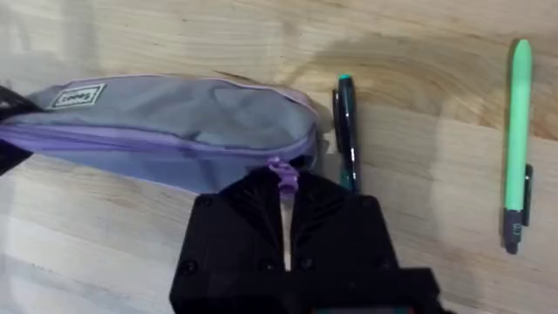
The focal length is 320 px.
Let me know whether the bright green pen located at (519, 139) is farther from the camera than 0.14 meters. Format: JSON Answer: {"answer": true}
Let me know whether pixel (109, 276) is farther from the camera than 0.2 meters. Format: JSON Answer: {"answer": true}
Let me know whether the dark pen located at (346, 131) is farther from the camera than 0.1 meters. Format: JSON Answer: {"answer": true}
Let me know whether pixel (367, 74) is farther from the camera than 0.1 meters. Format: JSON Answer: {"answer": true}
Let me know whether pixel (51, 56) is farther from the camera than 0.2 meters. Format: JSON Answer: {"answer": true}
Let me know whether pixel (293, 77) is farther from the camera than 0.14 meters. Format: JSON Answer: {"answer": true}
